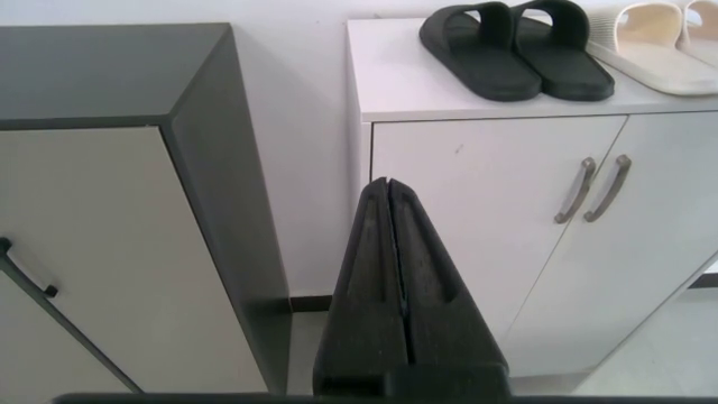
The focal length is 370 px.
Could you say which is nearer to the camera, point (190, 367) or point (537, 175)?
point (537, 175)

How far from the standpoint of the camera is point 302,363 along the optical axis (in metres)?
1.045

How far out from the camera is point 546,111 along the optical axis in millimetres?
381

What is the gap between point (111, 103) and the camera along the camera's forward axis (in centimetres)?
40.6

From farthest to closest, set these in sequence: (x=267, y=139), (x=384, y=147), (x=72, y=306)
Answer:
(x=267, y=139)
(x=72, y=306)
(x=384, y=147)

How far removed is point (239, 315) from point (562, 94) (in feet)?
1.939

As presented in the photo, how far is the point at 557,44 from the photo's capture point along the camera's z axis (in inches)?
18.49

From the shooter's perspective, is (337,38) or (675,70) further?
(337,38)

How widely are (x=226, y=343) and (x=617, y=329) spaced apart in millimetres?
791

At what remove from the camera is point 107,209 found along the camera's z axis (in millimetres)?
460

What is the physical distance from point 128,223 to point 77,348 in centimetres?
37.2

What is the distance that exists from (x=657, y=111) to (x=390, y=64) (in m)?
0.300

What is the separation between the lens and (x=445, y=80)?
16.74 inches

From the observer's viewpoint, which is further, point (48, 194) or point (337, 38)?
point (337, 38)

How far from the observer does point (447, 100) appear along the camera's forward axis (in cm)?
38.8

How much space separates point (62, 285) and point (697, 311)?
165.4 centimetres

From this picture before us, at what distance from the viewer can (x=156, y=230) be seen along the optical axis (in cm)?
49.3

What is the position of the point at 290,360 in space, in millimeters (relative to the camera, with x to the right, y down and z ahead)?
(-197, 441, 1050)

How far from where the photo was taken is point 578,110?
38.2 centimetres

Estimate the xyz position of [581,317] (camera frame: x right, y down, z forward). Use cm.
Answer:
(43.2, 21.2, 70.2)

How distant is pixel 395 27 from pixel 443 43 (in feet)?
0.526

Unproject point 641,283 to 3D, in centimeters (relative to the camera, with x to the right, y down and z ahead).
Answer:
(49.1, 13.2, 62.9)

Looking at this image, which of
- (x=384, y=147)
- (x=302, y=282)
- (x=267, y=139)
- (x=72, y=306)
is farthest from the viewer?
(x=302, y=282)
